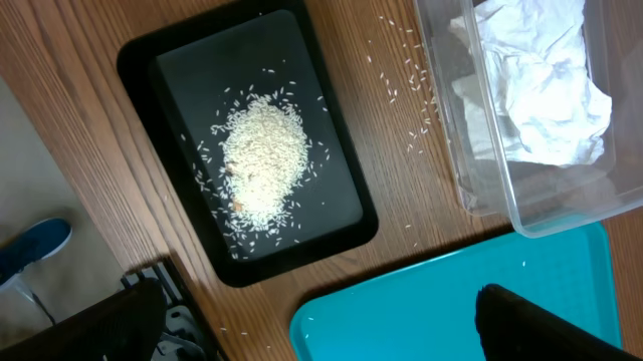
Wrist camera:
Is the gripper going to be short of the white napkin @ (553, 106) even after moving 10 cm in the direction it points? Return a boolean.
true
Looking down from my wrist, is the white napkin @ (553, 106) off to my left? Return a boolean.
false
